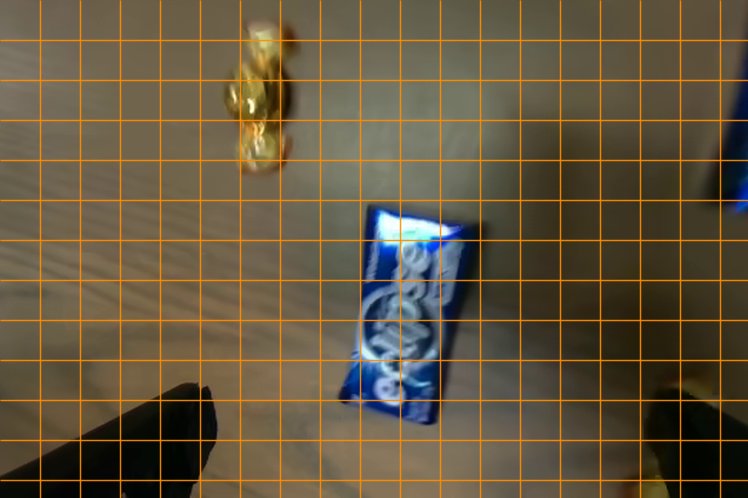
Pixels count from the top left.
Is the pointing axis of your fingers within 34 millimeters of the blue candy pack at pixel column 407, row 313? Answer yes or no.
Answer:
No.
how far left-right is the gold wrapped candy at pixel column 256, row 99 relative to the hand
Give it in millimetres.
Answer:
Around 85 millimeters left.
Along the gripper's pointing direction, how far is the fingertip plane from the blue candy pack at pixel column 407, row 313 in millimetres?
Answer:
Approx. 75 millimeters.
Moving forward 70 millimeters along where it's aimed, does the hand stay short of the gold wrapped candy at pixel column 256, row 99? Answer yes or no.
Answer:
Yes.
